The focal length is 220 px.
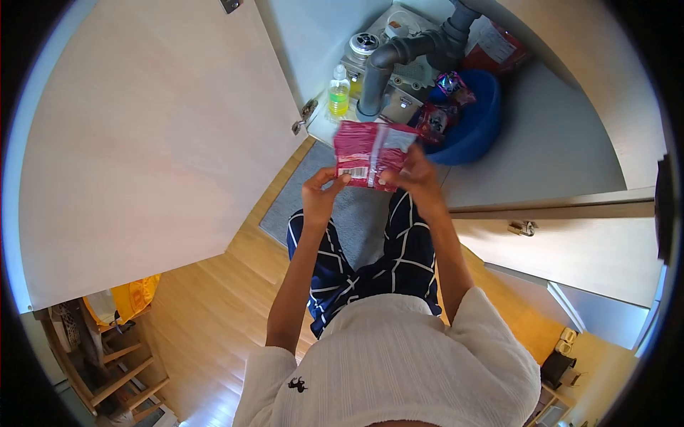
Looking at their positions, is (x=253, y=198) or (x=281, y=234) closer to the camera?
(x=253, y=198)

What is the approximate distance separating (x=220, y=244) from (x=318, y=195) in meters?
0.403

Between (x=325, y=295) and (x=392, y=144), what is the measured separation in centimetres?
39.0

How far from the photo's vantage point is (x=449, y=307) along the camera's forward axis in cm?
33.4

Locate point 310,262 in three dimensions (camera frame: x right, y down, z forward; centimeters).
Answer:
(-4.3, 8.8, 36.1)

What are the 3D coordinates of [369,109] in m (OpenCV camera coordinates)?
(0.080, -0.243, 0.485)

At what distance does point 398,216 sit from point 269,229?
0.475 metres

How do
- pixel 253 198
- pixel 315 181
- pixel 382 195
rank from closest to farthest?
1. pixel 315 181
2. pixel 253 198
3. pixel 382 195

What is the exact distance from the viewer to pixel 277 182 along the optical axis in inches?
30.68

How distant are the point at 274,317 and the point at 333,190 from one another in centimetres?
24.8

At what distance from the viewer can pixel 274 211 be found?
30.99 inches

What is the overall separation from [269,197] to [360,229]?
0.349 meters

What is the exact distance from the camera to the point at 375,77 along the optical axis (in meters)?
0.346

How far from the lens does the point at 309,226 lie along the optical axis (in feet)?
1.167

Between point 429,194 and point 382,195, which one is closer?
point 429,194

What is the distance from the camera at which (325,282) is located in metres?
0.525

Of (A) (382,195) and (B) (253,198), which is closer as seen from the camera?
(B) (253,198)

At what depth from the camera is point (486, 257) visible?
2.005 ft

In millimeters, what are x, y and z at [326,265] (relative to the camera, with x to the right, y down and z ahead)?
(-25, 141, 539)

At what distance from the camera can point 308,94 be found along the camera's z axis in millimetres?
515

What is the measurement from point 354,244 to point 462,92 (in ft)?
2.094

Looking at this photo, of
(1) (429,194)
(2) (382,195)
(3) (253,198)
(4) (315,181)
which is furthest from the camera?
(2) (382,195)

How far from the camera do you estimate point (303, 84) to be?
1.513ft
